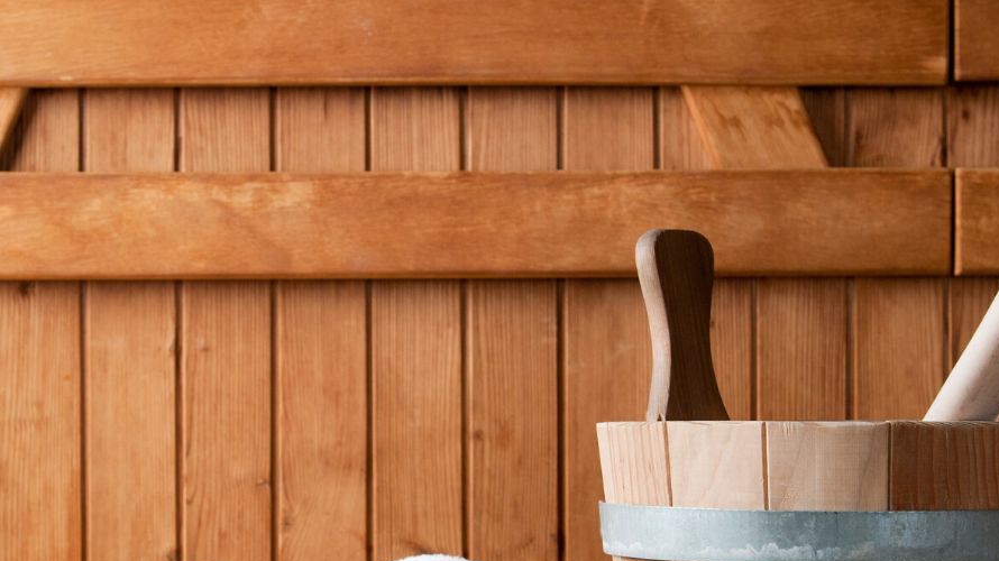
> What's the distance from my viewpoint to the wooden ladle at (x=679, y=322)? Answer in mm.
1047 mm
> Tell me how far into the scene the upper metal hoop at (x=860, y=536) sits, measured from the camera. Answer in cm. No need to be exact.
89 cm
